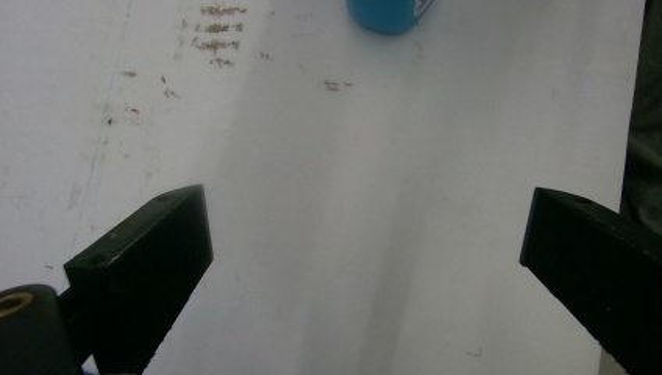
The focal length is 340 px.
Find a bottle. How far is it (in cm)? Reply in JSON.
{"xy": [389, 16], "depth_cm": 18.0}
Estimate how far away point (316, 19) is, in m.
0.202
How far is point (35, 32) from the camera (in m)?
0.217
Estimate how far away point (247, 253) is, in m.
0.192
